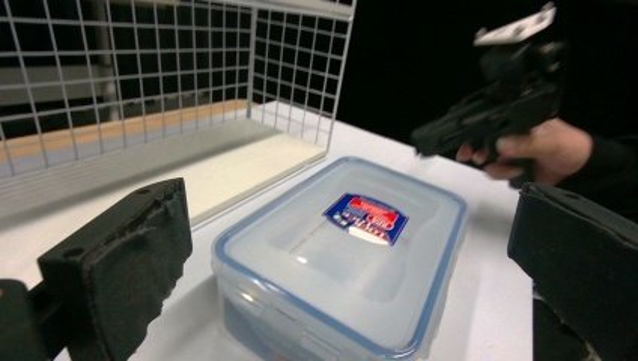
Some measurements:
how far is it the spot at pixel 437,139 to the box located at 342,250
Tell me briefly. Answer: Best guess: 15.7 cm.
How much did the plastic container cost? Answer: The photo doesn't show what the container cost, so I can't tell.
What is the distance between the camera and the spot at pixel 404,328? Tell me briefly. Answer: Maybe 15.5 cm.
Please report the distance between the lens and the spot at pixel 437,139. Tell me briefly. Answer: It's roughly 29.5 cm from the lens.
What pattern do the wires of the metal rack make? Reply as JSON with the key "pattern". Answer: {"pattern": "grid"}
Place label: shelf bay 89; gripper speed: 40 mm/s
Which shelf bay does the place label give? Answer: Shelf bay 89
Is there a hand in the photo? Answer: Yes, on the right.
